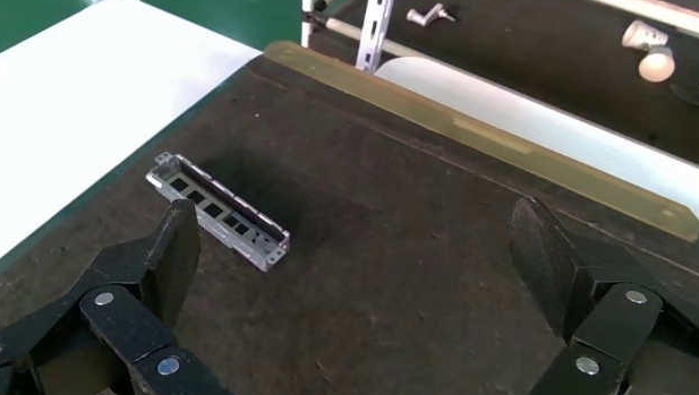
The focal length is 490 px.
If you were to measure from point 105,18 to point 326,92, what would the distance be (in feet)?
1.00

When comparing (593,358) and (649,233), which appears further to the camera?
(649,233)

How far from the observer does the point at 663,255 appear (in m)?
0.41

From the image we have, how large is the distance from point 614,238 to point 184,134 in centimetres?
38.3

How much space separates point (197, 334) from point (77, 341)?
23.2cm

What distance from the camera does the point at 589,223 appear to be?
42.8 centimetres

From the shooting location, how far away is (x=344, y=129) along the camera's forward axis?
0.47 metres

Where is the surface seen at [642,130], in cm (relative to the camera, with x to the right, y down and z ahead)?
(70.6, -16.2, 121.6)

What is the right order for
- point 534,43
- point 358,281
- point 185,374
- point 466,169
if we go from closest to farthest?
1. point 185,374
2. point 358,281
3. point 466,169
4. point 534,43

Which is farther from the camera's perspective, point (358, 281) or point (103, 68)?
point (103, 68)

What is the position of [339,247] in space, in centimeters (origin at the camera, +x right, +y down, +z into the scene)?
(-0.8, 3.8, 37.9)

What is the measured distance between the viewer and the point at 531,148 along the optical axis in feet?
1.57

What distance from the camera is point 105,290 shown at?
10.6 centimetres

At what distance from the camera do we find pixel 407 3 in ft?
4.53

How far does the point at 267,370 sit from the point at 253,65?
324 millimetres

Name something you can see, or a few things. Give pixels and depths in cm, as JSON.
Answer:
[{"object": "tray", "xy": [223, 219], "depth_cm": 37.8}, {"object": "brass strip", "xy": [478, 138], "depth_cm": 48.0}]

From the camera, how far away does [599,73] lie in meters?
1.33

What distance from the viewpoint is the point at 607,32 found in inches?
57.74
